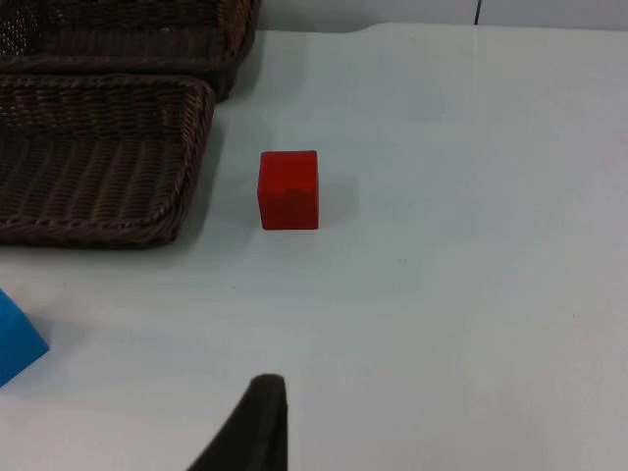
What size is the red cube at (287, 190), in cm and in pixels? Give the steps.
Real span ≈ 6.6 cm
Edges: (287, 151), (288, 229)
Span in the image = √((288 − 287)² + (229 − 151)²) = 78 px
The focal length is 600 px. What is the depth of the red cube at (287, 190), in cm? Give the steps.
Distance = focal length × real span ÷ span in the image = 600 × 6.6 ÷ 78 = 50.8 cm
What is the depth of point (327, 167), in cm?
57.0
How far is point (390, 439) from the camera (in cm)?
39.7
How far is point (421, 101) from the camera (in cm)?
63.0
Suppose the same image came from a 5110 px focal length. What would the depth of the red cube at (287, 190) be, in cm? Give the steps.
Distance = focal length × real span ÷ span in the image = 5110 × 6.6 ÷ 78 = 432.4 cm
